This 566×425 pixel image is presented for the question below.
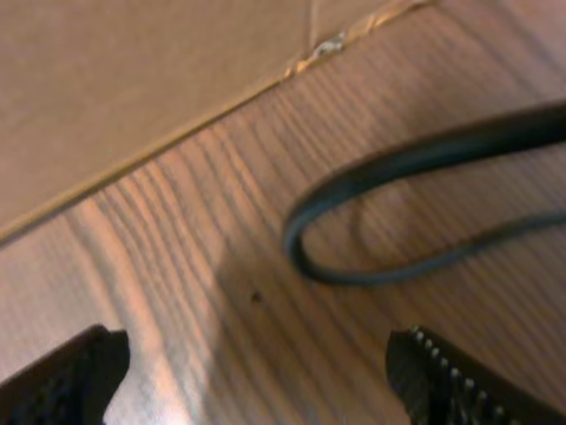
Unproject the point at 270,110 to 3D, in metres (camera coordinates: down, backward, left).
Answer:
(-0.046, -0.174, 0.006)

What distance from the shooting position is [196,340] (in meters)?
0.143

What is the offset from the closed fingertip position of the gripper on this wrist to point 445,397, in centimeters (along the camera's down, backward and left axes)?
(0.4, 1.6, -4.0)

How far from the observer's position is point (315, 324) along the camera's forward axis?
14.4 centimetres

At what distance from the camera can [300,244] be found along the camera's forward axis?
153 millimetres

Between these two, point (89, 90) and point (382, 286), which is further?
point (382, 286)

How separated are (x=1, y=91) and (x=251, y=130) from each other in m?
0.094

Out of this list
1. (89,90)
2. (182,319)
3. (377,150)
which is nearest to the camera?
(89,90)

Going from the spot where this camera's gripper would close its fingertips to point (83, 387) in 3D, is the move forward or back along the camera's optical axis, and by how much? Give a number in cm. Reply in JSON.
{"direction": "back", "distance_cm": 1.7}

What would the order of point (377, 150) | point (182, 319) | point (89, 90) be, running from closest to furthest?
point (89, 90) < point (182, 319) < point (377, 150)

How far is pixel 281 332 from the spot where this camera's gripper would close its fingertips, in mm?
50

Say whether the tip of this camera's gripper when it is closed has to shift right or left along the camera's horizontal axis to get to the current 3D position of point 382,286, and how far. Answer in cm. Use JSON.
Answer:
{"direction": "right", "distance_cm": 4.5}

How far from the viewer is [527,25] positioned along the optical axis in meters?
0.188

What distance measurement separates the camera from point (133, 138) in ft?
0.498

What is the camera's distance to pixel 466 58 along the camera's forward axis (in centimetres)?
18.2

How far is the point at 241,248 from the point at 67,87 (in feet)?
0.273

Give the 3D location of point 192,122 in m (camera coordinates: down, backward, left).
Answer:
(-0.039, -0.164, 0.039)

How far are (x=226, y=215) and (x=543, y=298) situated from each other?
4.91 inches

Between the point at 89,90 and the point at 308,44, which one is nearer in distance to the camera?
the point at 89,90

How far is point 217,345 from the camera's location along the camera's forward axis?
142 mm

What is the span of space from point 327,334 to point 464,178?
86 mm

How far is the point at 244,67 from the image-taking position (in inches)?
6.20

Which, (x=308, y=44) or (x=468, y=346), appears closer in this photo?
(x=468, y=346)

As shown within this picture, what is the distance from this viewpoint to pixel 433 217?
15.8 centimetres

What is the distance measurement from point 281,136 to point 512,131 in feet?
0.324

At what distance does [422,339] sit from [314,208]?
78mm

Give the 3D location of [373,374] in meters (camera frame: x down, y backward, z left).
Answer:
(0.058, -0.139, -0.032)
